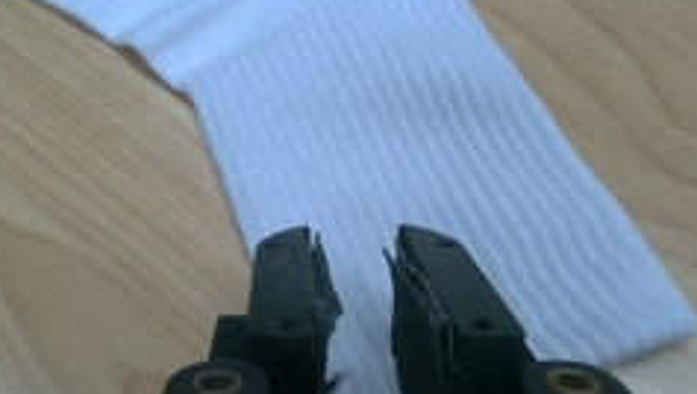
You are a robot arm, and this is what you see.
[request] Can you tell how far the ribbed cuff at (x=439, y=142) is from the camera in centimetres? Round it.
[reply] 15 cm or so.
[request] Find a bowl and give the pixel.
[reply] There isn't a bowl in this view.
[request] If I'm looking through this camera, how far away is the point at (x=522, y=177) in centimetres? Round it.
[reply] Approximately 14 cm.
